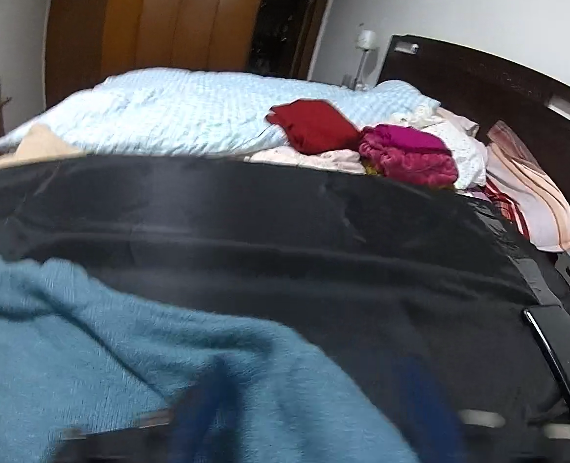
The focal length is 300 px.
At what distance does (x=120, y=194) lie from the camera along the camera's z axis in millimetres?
249

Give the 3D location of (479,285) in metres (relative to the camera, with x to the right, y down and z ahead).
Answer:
(0.170, 0.043, 0.222)

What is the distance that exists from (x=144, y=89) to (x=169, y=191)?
1.189m

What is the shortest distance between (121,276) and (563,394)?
338 mm

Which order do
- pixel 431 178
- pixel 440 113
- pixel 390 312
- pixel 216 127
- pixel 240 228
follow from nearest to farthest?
1. pixel 390 312
2. pixel 240 228
3. pixel 431 178
4. pixel 216 127
5. pixel 440 113

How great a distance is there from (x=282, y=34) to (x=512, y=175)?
3984mm

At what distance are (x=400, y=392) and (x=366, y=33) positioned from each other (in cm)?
257.1

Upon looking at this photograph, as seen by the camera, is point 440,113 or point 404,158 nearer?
point 404,158

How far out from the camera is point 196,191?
264 mm

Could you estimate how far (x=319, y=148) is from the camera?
2.913ft

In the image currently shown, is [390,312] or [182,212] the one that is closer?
[390,312]

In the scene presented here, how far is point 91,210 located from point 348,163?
77.2cm

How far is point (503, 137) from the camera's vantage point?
104.0 cm

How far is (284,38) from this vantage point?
12.369 ft

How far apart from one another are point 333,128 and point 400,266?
2.573 ft

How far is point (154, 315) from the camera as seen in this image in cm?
13.3

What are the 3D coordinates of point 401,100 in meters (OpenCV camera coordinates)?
(0.546, -0.666, 1.307)

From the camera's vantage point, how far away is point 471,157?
40.56 inches

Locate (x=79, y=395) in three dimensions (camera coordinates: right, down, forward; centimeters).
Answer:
(-10.1, 7.0, 10.2)

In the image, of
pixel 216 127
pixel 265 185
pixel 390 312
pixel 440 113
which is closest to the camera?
pixel 390 312

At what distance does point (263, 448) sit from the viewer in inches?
3.55

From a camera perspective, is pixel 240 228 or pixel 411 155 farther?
pixel 411 155

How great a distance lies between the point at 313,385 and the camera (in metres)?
0.102
